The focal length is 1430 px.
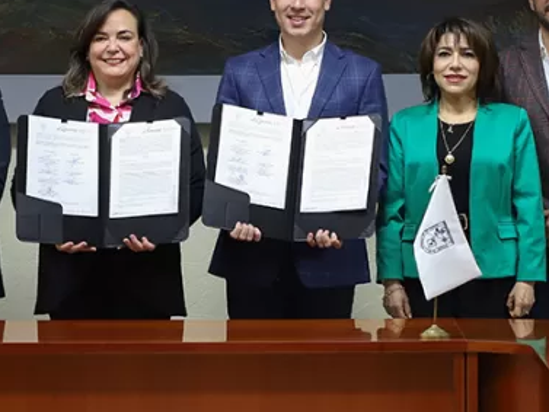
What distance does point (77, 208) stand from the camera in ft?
12.1

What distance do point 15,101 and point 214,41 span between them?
0.68m

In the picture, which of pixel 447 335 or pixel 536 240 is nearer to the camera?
pixel 447 335

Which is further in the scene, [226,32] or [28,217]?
[226,32]

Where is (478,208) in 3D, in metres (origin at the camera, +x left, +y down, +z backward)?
(-0.54, 0.01, -3.80)

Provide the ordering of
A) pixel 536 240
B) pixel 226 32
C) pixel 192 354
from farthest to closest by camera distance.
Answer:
pixel 226 32, pixel 536 240, pixel 192 354

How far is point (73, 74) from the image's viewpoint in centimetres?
392

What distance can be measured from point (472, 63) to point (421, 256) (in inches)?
31.8

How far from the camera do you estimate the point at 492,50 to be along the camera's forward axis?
3.89 meters

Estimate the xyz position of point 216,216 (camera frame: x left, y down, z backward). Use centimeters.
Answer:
(15, 3, -366)

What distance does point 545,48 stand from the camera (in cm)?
418

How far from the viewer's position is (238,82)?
13.1 ft

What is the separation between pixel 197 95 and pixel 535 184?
4.27ft

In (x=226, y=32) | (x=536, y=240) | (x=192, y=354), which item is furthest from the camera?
(x=226, y=32)

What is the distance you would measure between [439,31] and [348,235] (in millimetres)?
661

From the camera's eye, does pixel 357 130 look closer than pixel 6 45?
Yes

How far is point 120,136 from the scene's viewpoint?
12.1 ft

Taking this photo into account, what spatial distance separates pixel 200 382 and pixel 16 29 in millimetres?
1917

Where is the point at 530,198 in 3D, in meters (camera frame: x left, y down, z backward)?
(-0.69, -0.02, -3.85)

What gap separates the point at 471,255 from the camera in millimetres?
3242

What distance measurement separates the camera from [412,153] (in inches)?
152

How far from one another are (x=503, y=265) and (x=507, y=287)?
94 mm

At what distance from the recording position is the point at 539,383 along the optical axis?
3.05 metres
